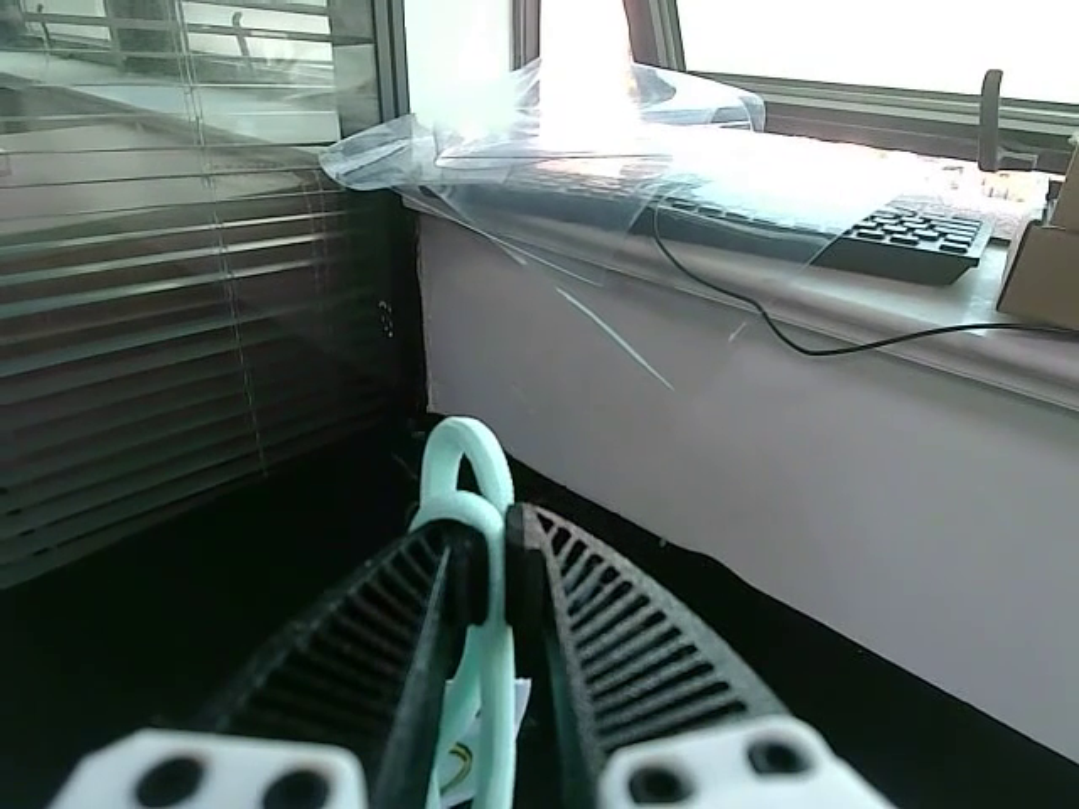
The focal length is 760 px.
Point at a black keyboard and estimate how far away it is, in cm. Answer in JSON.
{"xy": [901, 243], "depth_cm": 47.5}
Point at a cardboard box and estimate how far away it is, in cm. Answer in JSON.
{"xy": [1039, 294], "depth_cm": 40.4}
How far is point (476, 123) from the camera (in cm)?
67.2
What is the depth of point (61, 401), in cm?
61.9
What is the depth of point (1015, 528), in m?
0.457
